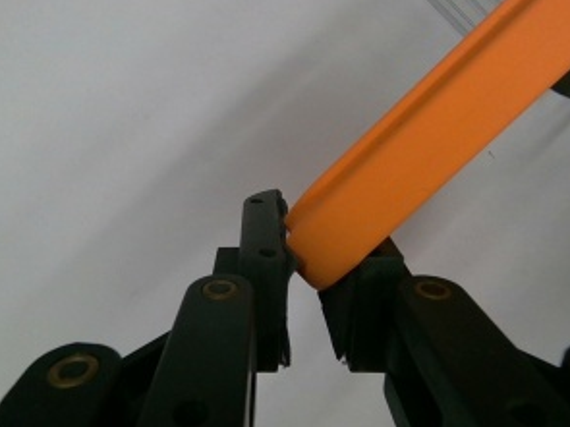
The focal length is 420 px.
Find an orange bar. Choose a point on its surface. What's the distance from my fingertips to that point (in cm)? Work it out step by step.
Where the fingertips would meet: at (311, 235), depth ≈ 11.2 cm
Orange bar: at (540, 31), depth ≈ 7.2 cm
Forward = object depth - fingertip depth = 7.2 - 11.2 = -4.0 cm
Right of the fingertips ≈ 3.6 cm
Down from the fingertips ≈ -3.6 cm
Distance = √(forward² + right² + down²) = √((-4.0)² + 3.6² + (-3.6)²) = 6.5 cm
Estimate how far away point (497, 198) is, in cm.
22.8
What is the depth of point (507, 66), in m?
0.07
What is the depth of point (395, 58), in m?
0.23
